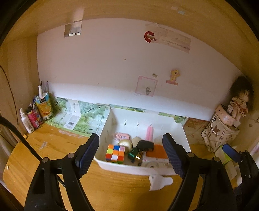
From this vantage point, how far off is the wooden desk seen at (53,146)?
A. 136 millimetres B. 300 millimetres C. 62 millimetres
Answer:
B.
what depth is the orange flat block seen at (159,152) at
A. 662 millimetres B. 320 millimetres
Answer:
B.
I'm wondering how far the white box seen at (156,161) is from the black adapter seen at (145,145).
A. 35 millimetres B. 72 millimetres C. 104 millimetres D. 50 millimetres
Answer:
B.
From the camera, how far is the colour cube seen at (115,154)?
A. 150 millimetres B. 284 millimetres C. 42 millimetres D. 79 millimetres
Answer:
B.
